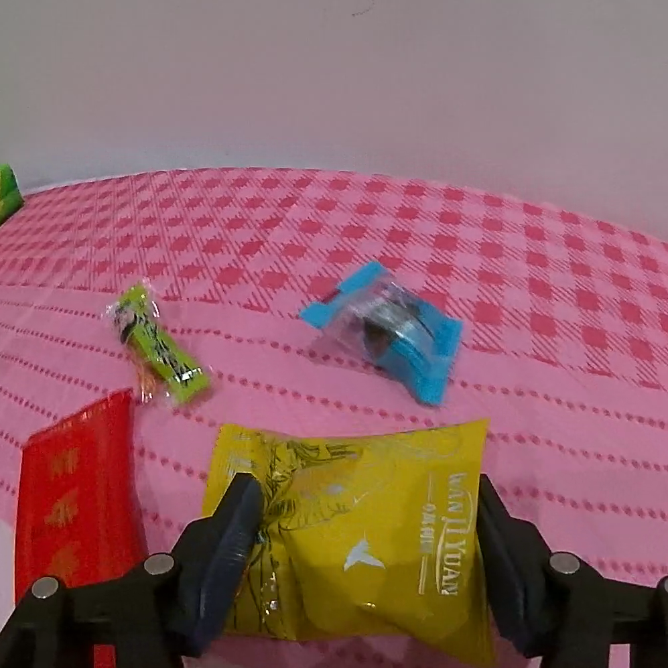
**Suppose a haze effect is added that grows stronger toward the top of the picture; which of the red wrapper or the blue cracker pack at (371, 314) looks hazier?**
The blue cracker pack.

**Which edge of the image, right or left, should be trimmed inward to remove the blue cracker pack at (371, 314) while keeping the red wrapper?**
Right.

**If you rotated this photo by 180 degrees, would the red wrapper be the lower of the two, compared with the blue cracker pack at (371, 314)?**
No.

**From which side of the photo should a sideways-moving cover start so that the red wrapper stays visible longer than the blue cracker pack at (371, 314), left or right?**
Right.

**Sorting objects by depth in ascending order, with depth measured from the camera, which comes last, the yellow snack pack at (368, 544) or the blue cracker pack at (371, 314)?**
The blue cracker pack.

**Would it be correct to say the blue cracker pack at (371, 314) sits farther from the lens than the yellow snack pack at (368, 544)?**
Yes.

